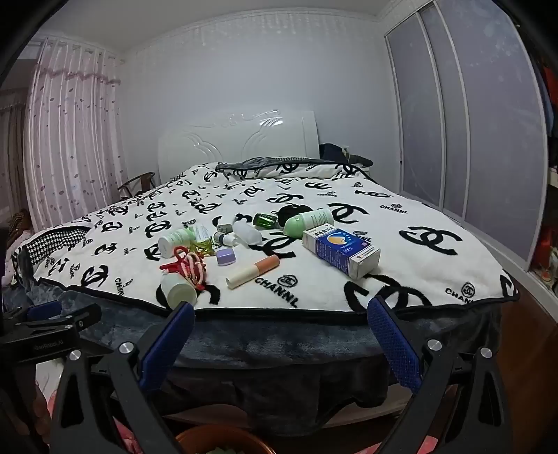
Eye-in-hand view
Input: Find the distance between pixel (216, 202) and pixel (340, 315). (in m)
Output: 0.642
Input: Find the distance between pixel (121, 273) and pixel (178, 78). (in m)
Output: 2.583
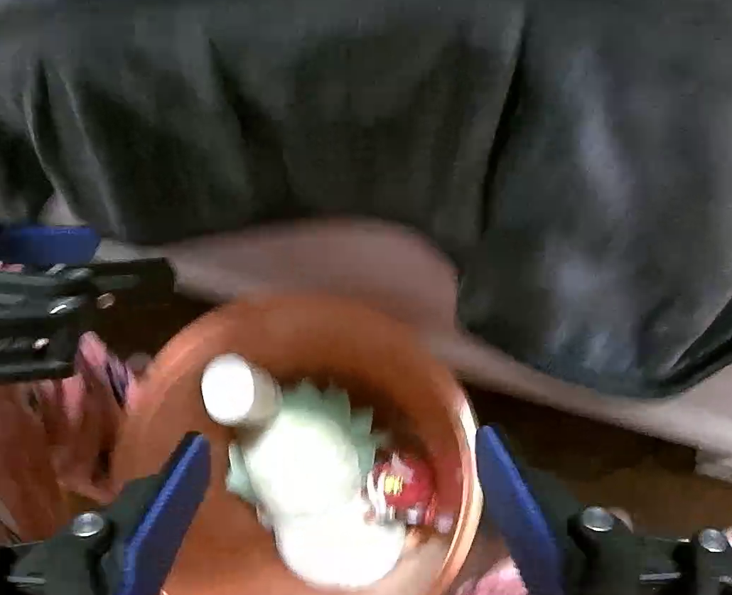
Input: Find the distance between pixel (680, 479) and pixel (526, 283). (in m)
Output: 0.493
Input: Find the distance between pixel (543, 133) and pixel (244, 402). (in m)
Output: 0.257
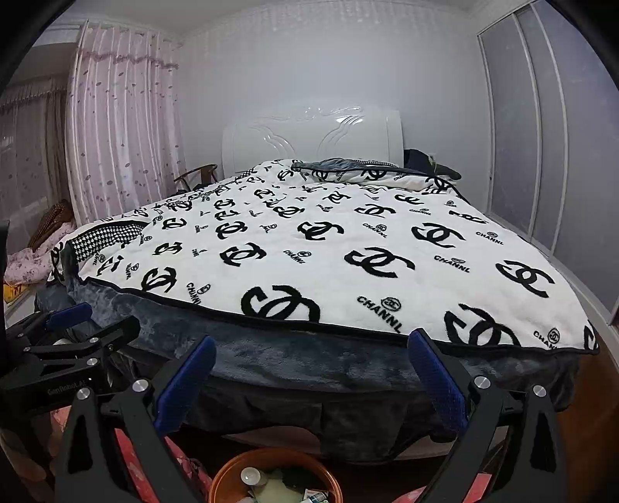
Input: Find the distance between pixel (292, 173) and pixel (394, 322). (in m)
Output: 1.113
Input: Find the distance between pixel (419, 420) and pixel (240, 336). (in m)
Output: 0.285
